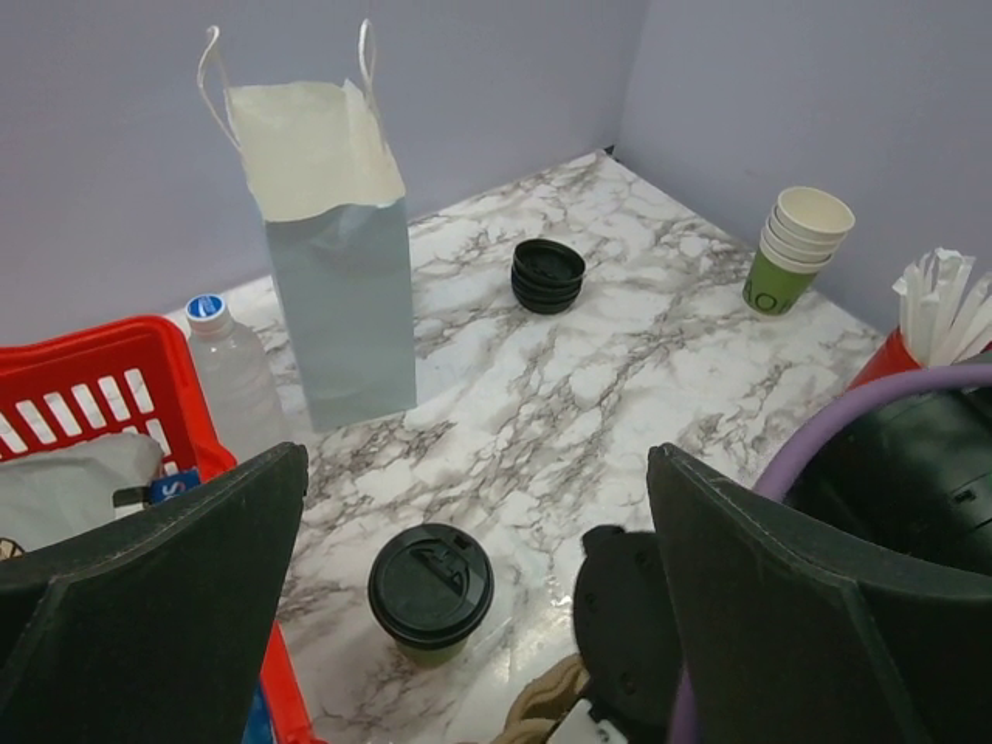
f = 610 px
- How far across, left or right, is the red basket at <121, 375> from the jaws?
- 250 mm left.
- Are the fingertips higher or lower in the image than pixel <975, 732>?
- Higher.
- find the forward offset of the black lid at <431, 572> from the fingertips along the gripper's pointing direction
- About 91 mm.
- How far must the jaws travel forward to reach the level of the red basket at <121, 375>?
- About 182 mm.
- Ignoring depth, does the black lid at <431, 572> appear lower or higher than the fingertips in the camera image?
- Lower.
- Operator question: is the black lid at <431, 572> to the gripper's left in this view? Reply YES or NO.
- YES.
